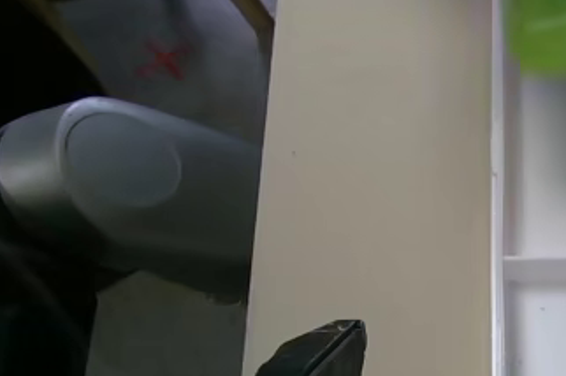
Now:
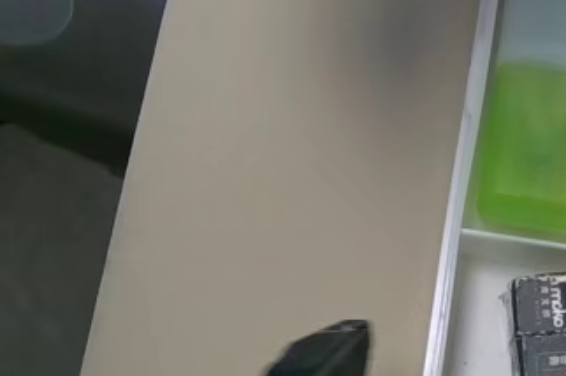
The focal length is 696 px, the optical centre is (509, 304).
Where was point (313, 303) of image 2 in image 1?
[402, 332]
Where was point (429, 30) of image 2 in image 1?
[459, 122]
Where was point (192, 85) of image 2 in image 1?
[293, 192]
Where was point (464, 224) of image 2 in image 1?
[505, 252]
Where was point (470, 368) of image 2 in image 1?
[528, 362]
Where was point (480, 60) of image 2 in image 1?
[500, 135]
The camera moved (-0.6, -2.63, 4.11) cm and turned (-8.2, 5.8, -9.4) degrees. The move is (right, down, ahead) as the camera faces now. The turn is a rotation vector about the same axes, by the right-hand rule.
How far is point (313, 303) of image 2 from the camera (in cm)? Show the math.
Match in image 1: (402, 332)
Lens distortion: small
Without the rotation = (402, 332) rotated by (8.2, -5.8, 9.4) degrees = (333, 208)
Disparity in y = 208 - 303 = -95 px
Pixels from centre = 208 - 304 = -96 px
Depth = (focal length × move down - pixels from centre × move ahead) / disparity = (696 × (-2.63) - (-96) × 4.11) / (-95) = (-1830.48 - (-394.56)) / (-95) = -1435.92 / (-95) = 15.1 cm
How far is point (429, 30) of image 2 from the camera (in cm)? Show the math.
Match in image 1: (459, 122)
Lens distortion: small
Without the rotation = (459, 122) rotated by (8.2, -5.8, 9.4) degrees = (424, -4)
Disparity in y = -4 - 30 = -34 px
Pixels from centre = -4 - 304 = -308 px
Depth = (focal length × move down - pixels from centre × move ahead) / disparity = (696 × (-2.63) - (-308) × 4.11) / (-34) = (-1830.48 - (-1265.88)) / (-34) = -564.6 / (-34) = 16.6 cm
